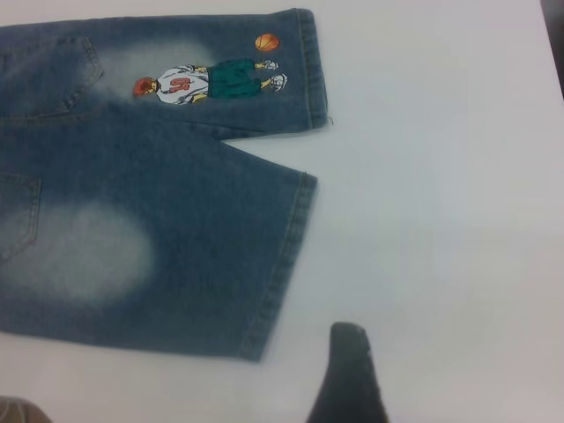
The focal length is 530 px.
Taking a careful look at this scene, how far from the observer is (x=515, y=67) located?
569 mm

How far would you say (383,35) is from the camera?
61.4 cm

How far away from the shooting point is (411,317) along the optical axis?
43.1cm

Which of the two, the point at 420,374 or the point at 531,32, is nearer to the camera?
the point at 420,374

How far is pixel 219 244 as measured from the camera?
47.6 cm

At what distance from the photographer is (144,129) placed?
1.825 feet

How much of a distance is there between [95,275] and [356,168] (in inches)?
10.16

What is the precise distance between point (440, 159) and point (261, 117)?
18.5 centimetres

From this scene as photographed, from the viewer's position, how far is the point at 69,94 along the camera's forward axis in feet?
1.97

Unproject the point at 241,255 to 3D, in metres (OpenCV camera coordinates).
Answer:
(-0.032, 0.034, 0.470)

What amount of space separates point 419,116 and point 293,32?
19.2cm

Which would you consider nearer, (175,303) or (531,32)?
(175,303)

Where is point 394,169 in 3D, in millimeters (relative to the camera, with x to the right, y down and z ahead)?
(112, -44, 511)

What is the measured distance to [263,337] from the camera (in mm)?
429

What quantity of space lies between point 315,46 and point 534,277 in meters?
0.34

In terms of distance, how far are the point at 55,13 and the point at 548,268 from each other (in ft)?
2.11

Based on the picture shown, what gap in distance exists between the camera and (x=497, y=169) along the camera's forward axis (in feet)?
1.65

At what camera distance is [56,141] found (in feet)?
1.84

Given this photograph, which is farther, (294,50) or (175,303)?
(294,50)

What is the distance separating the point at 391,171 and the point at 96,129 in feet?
1.01

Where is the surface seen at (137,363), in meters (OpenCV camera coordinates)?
(-0.110, 0.116, 0.426)
